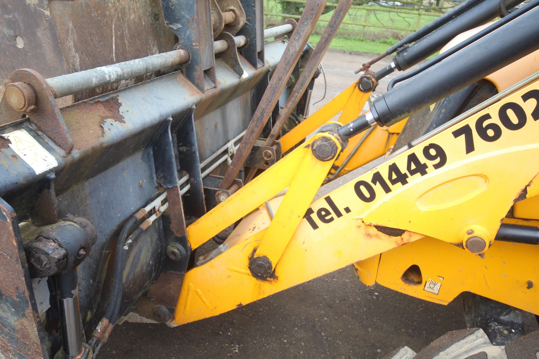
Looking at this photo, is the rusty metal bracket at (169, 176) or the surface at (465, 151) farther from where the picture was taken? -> the rusty metal bracket at (169, 176)
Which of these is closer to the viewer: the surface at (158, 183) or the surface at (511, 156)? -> the surface at (511, 156)
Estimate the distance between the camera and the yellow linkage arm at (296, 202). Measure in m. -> 1.97 meters
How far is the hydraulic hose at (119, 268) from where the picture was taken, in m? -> 1.92 meters
